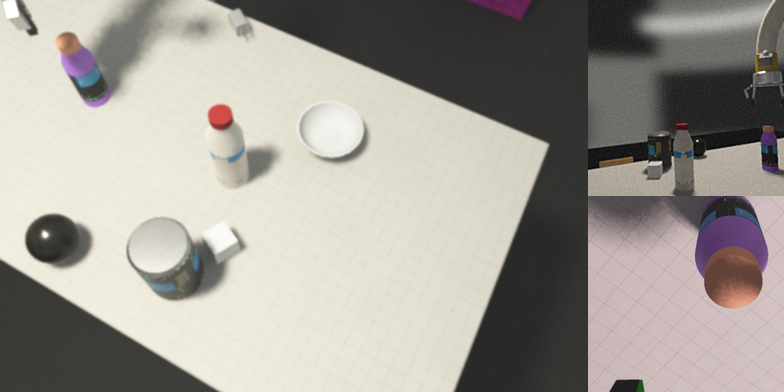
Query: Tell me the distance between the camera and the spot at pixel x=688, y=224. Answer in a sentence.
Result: The spot at pixel x=688, y=224 is at a depth of 298 mm.
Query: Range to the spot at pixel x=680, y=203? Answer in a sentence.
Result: The depth of the spot at pixel x=680, y=203 is 291 mm.
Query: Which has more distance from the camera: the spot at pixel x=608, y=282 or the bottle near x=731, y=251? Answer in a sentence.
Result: As for the bottle near x=731, y=251 and the spot at pixel x=608, y=282, the farther away is the spot at pixel x=608, y=282.
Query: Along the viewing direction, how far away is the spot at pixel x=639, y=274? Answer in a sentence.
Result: The distance between the lens and the spot at pixel x=639, y=274 is 322 mm.
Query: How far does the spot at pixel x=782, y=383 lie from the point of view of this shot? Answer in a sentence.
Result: The spot at pixel x=782, y=383 is at a depth of 361 mm.
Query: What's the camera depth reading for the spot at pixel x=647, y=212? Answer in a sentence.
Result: The camera depth at the spot at pixel x=647, y=212 is 297 mm.
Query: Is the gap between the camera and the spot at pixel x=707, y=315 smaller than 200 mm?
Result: Nope.
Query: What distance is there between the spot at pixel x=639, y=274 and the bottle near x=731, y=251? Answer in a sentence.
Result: The distance from the spot at pixel x=639, y=274 to the bottle near x=731, y=251 is 154 mm.
